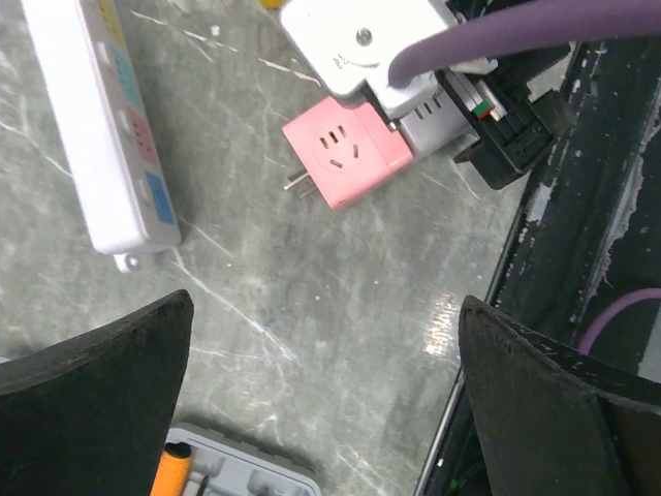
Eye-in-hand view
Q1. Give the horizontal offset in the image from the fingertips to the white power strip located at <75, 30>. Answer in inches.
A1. left by 5.6

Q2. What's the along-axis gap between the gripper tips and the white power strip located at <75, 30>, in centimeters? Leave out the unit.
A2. 16.5

